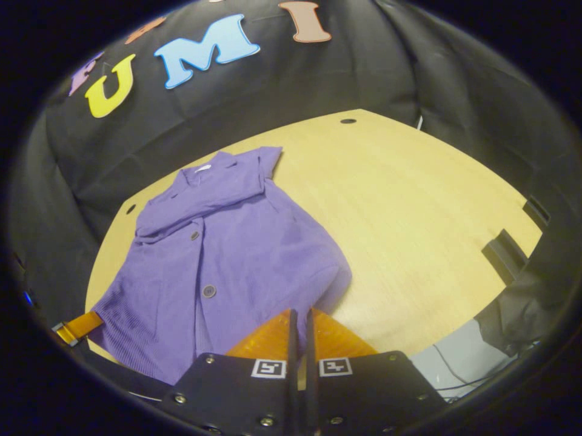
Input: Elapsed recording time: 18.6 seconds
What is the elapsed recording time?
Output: 18.6 seconds.
Input: Would the cardigan at (220, 255) be farther from the viewpoint than the table at (414, 229)?
Output: yes
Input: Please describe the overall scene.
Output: A purple garment with dark buttons lies on a light wooden table, with its sleeves folded across its front. Black fabric hangs behind the table and carries large colourful letters. The black and orange parts of a gripper are visible at the bottom of the view.
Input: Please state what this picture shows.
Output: The picture shows a purple buttoned garment spread on a light wooden table, viewed from just behind a gripper with orange fingers.
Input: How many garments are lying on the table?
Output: There is one garment lying on the table.
